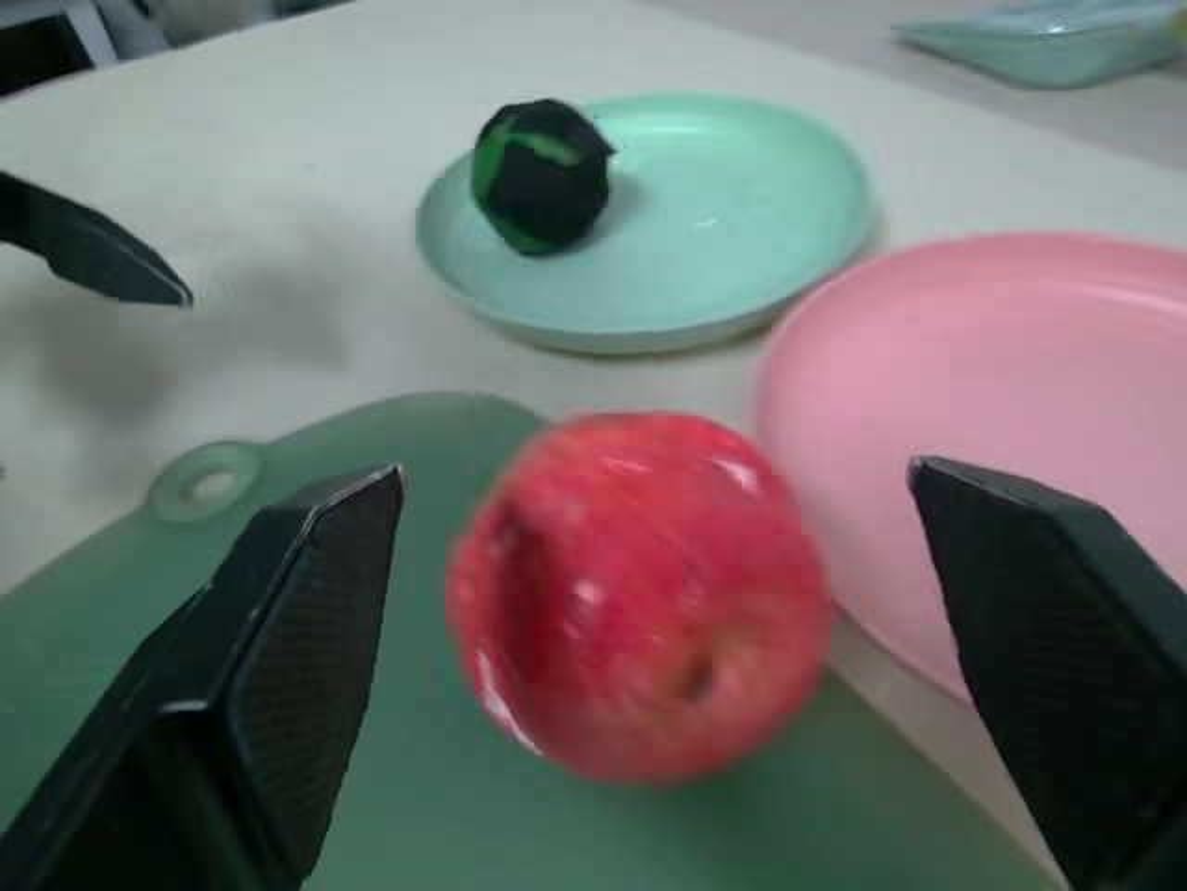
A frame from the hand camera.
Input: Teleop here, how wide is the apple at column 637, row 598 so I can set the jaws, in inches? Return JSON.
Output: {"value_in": 2.3}
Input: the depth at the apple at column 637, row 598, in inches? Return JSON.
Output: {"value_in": 4.1}
